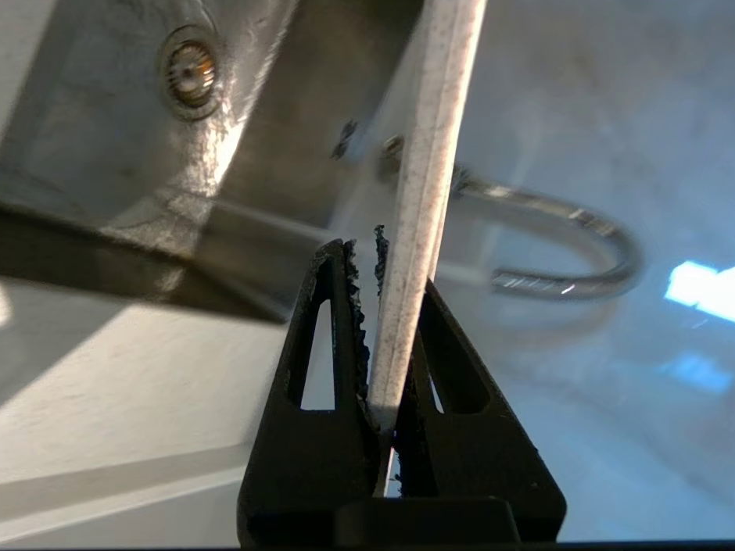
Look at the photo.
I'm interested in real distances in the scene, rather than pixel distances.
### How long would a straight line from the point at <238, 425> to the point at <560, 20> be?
Around 661 mm.

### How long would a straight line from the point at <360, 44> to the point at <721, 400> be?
Around 587 mm.

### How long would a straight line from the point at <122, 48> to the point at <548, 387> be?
Around 613 mm.

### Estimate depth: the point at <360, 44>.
Around 677 mm.

